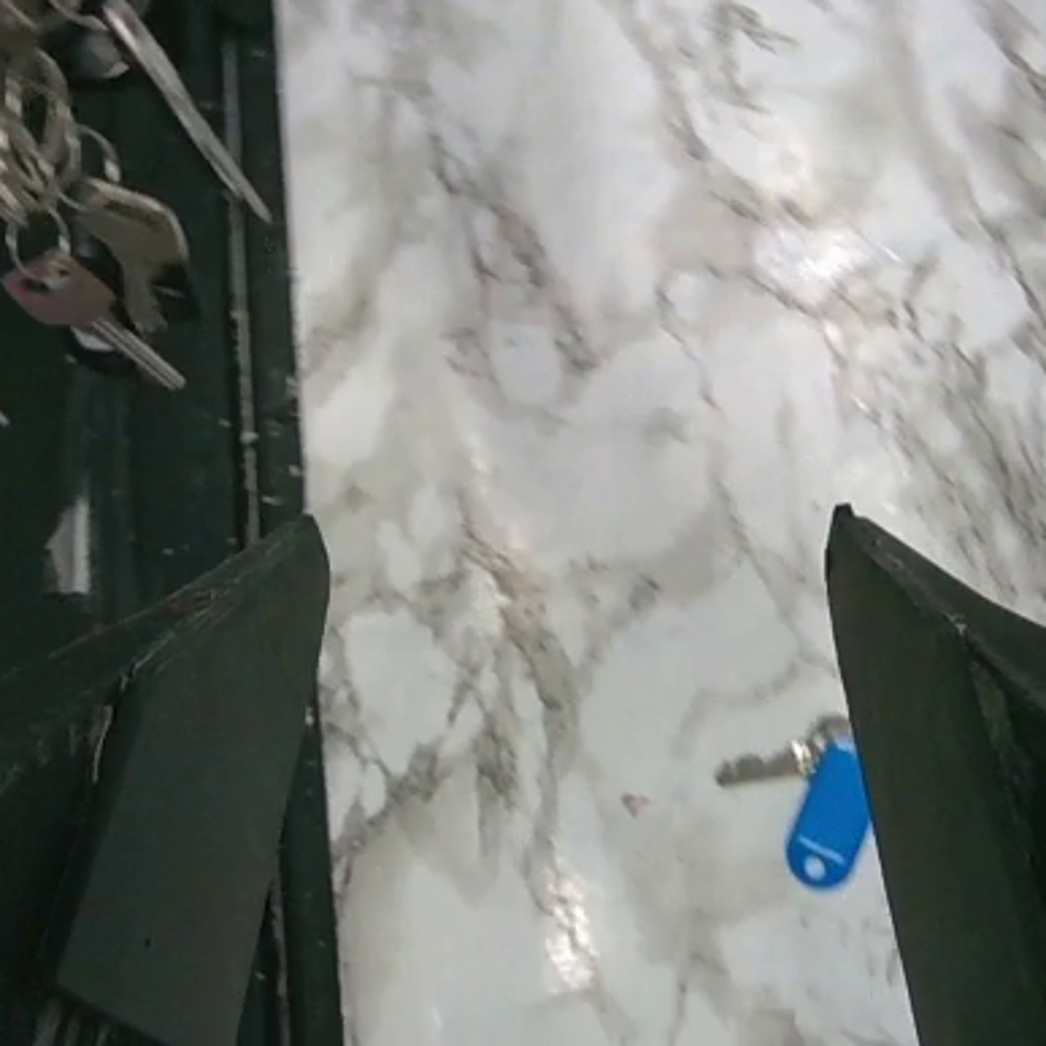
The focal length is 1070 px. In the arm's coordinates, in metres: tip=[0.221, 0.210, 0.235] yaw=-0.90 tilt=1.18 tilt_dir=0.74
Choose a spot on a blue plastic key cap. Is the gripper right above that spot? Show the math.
Blue plastic key cap: pixel (831, 828)
Spot straight below the gripper: (712, 653)
Error right in the picture ≈ 0.036 m
Error up in the picture ≈ -0.056 m
Picture right, in the arm's axes = (cos(yaw), sin(yaw)) = (cos(-0.90), sin(-0.90)) = (0.622, -0.783)
Picture up, in the arm's axes = (-sin(yaw), cos(yaw)) = (0.783, 0.622)
Move = error right × picture right + error up × picture up = 0.036 × (0.622, -0.783) + (-0.056) × (0.783, 0.622) = (-0.021, -0.063) m
Goal = tip + move = (0.221, 0.210) + (-0.021, -0.063) = (0.200, 0.147) m
Distance to move = √((-0.021)² + (-0.063)²) = 0.066 m
Lined up (within 0.02 m)? 0.066 ≥ 0.02, so no
